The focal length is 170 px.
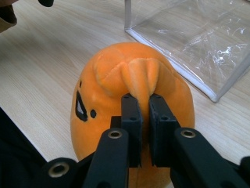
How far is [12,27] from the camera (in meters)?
0.342

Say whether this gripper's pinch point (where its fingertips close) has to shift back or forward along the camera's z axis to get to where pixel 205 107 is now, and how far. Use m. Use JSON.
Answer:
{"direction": "forward", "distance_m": 0.126}

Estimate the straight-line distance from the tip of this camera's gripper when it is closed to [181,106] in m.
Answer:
0.038

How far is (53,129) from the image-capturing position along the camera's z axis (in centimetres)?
23.4

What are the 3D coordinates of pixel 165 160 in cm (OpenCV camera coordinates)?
(1.9, 3.1, 7.9)

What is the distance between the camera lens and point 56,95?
26.0cm

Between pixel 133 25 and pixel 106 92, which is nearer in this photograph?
pixel 106 92

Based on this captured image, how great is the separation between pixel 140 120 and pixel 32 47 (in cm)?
31.2

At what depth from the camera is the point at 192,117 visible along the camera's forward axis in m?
0.145

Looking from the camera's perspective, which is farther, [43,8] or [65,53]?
[43,8]

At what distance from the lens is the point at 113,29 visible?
0.325 metres

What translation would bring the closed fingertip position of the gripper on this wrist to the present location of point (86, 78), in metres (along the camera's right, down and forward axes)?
(-0.038, -0.017, 0.011)

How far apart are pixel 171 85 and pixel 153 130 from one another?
0.058 meters

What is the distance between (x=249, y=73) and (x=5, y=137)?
0.429 m

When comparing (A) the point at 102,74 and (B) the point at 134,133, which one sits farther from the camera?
(A) the point at 102,74

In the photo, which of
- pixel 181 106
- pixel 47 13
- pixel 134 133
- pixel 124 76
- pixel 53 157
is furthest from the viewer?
pixel 47 13

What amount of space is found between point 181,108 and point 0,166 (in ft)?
1.035

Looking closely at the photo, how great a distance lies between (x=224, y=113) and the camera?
23.2cm

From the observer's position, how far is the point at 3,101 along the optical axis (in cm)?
26.0

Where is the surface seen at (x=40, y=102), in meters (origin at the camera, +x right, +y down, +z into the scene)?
(-0.127, 0.012, 0.256)

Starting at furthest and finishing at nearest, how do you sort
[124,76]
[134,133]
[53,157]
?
[53,157], [124,76], [134,133]

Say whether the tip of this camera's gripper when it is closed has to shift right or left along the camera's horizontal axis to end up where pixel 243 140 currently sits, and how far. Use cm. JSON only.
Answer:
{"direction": "right", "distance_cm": 14.1}

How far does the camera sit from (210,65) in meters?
0.272

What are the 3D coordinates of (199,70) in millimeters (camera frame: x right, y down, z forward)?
(119, -37, 269)

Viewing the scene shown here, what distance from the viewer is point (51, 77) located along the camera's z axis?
0.278 meters

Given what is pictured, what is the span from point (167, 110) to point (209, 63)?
0.760 feet

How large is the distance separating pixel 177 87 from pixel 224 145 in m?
0.133
